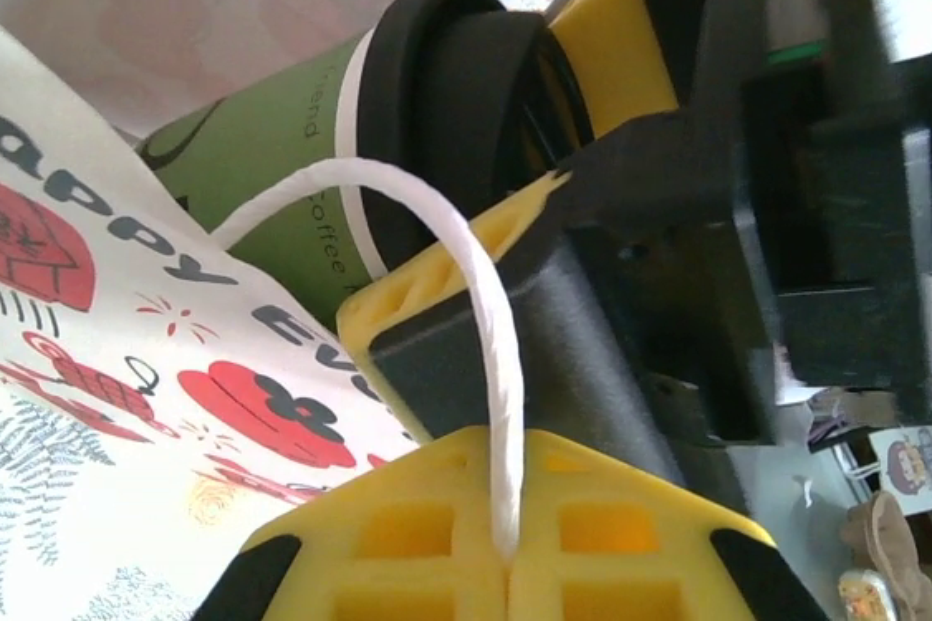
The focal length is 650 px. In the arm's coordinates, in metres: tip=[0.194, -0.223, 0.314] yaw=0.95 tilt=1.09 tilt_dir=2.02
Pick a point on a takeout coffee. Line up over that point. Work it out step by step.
Takeout coffee: at (272, 166)
Going straight down, the gripper lands at: (71, 510)
Error right in the image ≈ -0.025 m (measured in the arm's xy plane; from this camera angle, the point appears right of the landing spot)
Error up in the image ≈ 0.058 m
Image right, in the arm's axes = (cos(yaw), sin(yaw)) = (cos(0.95), sin(0.95)) = (0.582, 0.813)
Image up, in the arm's axes = (-sin(yaw), cos(yaw)) = (-0.813, 0.582)
Move = error right × image right + error up × image up = -0.025 × (0.582, 0.813) + 0.058 × (-0.813, 0.582) = (-0.062, 0.013) m
Target = tip + move = (0.194, -0.223) + (-0.062, 0.013) = (0.132, -0.210) m
Distance to move = √((-0.062)² + 0.013²) = 0.063 m
Lined up before the move (within 0.02 m)? 0.063 ≥ 0.02, so no
